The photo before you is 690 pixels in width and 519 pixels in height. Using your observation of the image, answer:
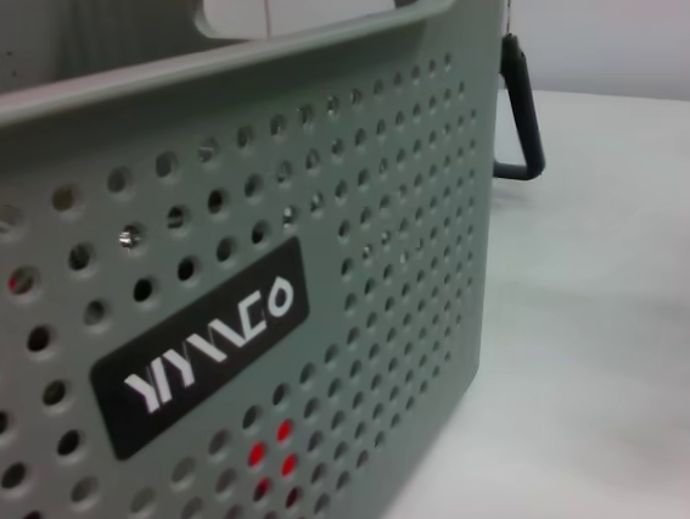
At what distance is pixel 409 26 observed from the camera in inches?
7.56

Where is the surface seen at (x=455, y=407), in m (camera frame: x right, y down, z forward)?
(0.042, 0.057, 0.283)

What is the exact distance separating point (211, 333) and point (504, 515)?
141mm

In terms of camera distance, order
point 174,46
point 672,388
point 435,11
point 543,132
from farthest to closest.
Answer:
point 543,132 → point 174,46 → point 672,388 → point 435,11

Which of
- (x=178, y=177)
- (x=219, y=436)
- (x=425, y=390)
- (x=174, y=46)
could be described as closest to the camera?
(x=178, y=177)

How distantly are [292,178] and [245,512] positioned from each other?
0.251 ft

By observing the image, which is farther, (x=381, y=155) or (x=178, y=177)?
(x=381, y=155)

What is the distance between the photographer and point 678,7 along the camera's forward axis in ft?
2.400

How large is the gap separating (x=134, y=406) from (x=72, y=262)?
3.0 cm

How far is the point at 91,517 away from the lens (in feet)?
0.438

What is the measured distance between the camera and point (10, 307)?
114 millimetres

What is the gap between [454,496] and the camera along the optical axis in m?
0.252

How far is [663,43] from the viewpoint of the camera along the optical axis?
0.750 m

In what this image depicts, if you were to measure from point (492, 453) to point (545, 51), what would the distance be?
25.10 inches

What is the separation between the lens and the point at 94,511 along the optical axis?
13.4 centimetres

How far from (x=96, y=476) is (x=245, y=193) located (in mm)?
60

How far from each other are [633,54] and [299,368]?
70.6 cm

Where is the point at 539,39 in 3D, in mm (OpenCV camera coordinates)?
(211, -238, 809)

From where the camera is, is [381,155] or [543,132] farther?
[543,132]

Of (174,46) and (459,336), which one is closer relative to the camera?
(459,336)

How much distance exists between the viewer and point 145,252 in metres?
0.132

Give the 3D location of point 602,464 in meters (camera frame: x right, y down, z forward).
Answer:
(0.091, 0.073, 0.262)

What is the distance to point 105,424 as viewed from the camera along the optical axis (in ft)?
0.431
